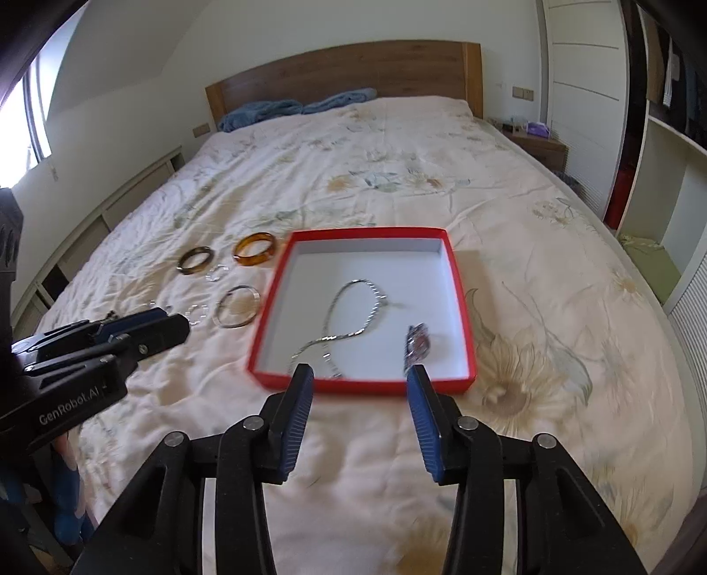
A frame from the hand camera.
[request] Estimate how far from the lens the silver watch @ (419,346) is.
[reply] Somewhere near 26.5 cm.
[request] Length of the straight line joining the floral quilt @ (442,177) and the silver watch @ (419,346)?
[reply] That's roughly 41.8 cm.
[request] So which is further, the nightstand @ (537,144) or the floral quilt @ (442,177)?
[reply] The nightstand is further.
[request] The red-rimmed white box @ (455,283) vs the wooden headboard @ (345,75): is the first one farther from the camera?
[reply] no
